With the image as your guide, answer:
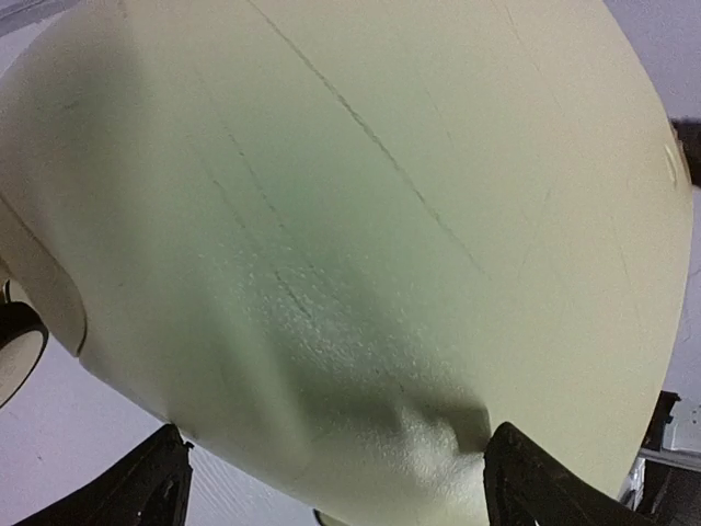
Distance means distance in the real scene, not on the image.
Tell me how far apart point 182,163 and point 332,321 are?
0.214ft

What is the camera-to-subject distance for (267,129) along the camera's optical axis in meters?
0.107

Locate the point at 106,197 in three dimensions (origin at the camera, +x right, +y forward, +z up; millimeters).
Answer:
(-73, 100, 18)

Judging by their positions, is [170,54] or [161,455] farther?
[170,54]

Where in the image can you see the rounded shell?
(360, 219)

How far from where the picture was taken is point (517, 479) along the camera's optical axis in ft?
0.248

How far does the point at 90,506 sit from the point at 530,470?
95 mm

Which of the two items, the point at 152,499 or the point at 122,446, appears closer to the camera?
the point at 152,499

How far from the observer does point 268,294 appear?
4.16 inches

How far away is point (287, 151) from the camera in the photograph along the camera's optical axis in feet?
0.354

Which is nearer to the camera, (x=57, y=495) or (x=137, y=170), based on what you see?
(x=137, y=170)

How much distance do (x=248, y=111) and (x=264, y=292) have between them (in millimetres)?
55

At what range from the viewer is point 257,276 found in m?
0.105

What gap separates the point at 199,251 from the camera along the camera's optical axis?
0.103 m

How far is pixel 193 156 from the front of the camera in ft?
0.342

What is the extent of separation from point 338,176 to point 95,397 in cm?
26.6

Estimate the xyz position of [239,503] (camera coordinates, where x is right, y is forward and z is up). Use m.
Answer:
(-0.091, 0.275, -0.218)

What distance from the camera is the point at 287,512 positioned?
0.291m
